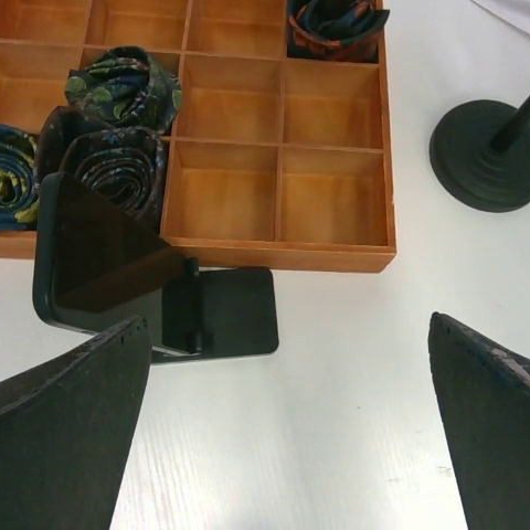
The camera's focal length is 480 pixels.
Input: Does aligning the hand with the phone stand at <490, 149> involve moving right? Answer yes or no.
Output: Yes.
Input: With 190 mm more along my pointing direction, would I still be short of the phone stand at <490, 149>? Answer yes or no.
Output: Yes.
